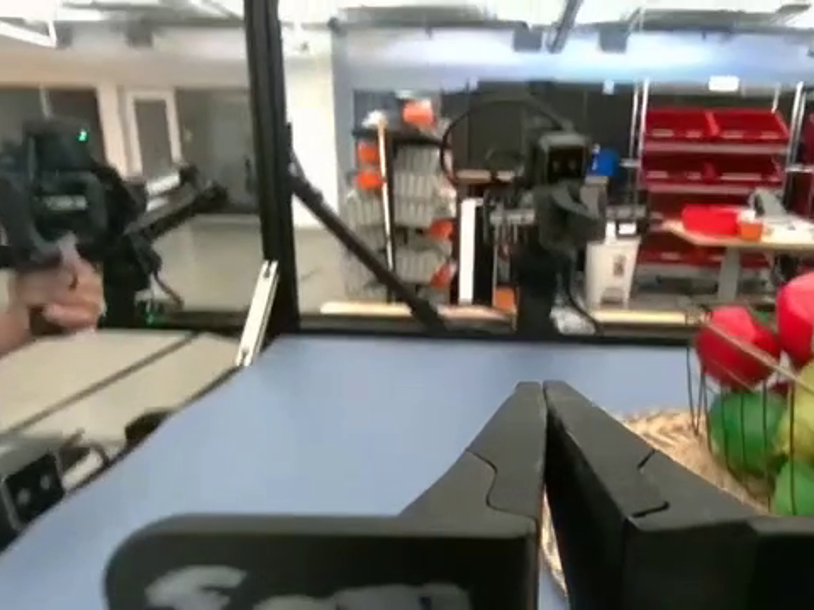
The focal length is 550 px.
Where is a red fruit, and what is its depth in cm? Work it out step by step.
Location: (733, 366)
Opposite edges: (716, 378), (757, 318)
Apparent size = sqrt((757 - 716)^2 + (378 - 318)^2) = 73 px
Physical size ≈ 5.7 cm
Distance from the camera = focal length * physical size / apparent size = 550 * 5.7 / 73 = 42.9 cm
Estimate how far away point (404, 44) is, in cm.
467.1
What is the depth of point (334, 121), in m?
4.802
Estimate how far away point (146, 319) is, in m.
0.782
